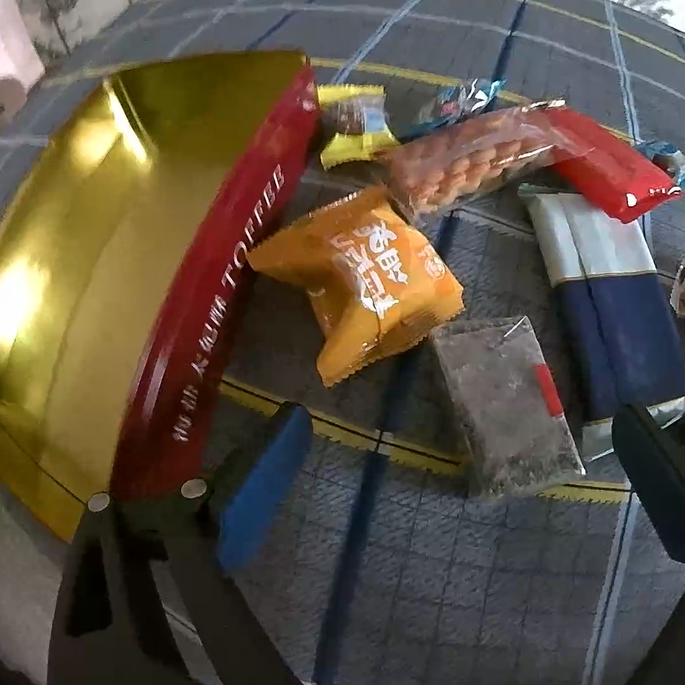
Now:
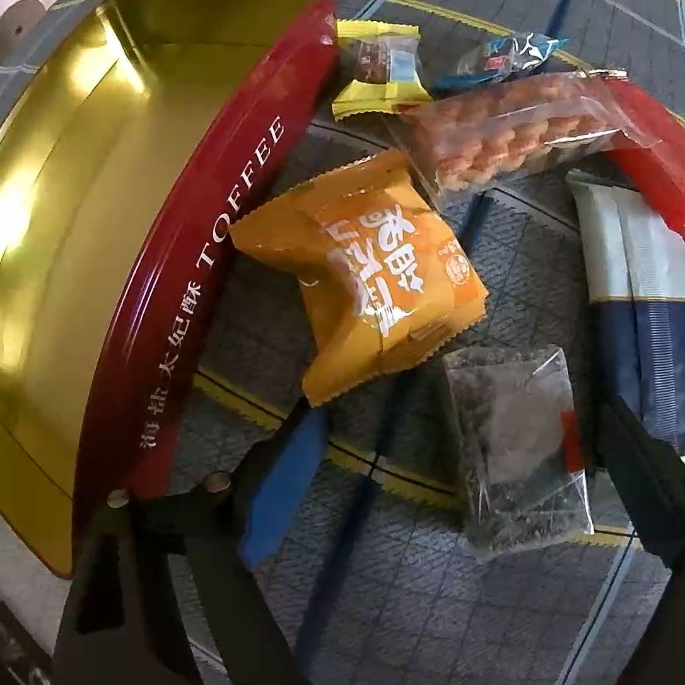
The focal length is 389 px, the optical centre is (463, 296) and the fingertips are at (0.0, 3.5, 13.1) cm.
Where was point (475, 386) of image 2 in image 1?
[458, 350]
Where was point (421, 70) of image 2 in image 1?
[390, 121]
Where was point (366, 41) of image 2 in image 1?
[342, 102]
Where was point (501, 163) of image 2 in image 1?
[461, 185]
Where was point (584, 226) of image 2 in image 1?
[537, 227]
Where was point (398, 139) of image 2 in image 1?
[377, 178]
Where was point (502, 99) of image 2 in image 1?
[457, 136]
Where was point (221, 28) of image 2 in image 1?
[217, 101]
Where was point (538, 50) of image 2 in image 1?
[483, 93]
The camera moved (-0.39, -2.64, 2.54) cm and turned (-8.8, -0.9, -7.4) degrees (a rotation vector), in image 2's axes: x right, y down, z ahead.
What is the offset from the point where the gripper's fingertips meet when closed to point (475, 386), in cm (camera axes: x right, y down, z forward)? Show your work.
Same point in image 1: (458, 350)
Lens distortion: small
Without the rotation = (458, 350) rotated by (8.8, 0.9, 7.4) degrees = (461, 289)
Shift in y = 289 - 386 = -97 px
Pixels from centre = 289 - 296 = -7 px
Depth = (focal length × move down - pixels from centre × move ahead) / shift = (389 × (-2.64) - (-7) × 2.54) / (-97) = (-1026.96 - (-17.78)) / (-97) = -1009.18 / (-97) = 10.4 cm
Right of the camera = (x - centre x) × depth / focal length = (475 - 463) × 10.4 / 389 = 0.3 cm
Down from the camera = (y - centre y) × depth / focal length = (386 - 296) × 10.4 / 389 = 2.4 cm
From the fingertips = (right, down, depth) - fingertips = (0.3, 2.4, 10.4) - (0.0, 3.5, 13.1) = (0.3, -1.1, -2.7) cm
Between the fingers? maybe
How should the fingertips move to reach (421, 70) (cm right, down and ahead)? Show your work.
Same point in image 1: (390, 121)
Lens distortion: too large to triangulate
Depth ≈ 16.3 cm
Right of the camera ≈ -2.0 cm
Down from the camera ≈ -10.9 cm
From the fingertips = (right, down, depth) - fingertips = (-2.0, -10.9, 16.3) - (0.0, 3.5, 13.1) = (-2.0, -14.4, 3.2) cm
Between the fingers? no
